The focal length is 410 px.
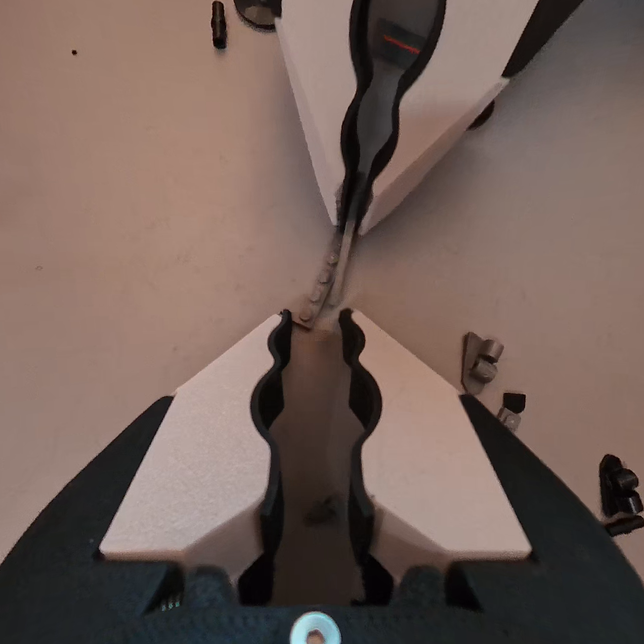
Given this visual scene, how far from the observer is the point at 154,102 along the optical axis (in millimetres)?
164

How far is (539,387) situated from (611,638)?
0.13 meters

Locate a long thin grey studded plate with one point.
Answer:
[326,285]

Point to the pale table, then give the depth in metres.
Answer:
(43, 188), 0.152 metres

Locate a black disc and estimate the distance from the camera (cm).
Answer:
(252, 0), 17.6 cm

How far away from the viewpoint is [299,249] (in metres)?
0.16

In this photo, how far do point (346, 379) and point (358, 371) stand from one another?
50 millimetres

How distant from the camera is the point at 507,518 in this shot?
6.5 cm

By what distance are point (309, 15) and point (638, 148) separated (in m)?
0.17

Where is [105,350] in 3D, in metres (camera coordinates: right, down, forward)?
(-0.077, 0.012, 0.144)

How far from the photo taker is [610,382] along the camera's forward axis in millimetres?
170

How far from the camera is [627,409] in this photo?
0.552 feet

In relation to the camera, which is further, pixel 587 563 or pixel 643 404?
pixel 643 404

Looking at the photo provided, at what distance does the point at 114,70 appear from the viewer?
0.16 metres

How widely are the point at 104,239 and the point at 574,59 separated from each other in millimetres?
217

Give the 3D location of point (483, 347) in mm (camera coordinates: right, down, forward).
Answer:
(64, 12, 161)

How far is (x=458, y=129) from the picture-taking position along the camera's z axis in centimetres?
11.9

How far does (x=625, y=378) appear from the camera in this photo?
0.17 metres
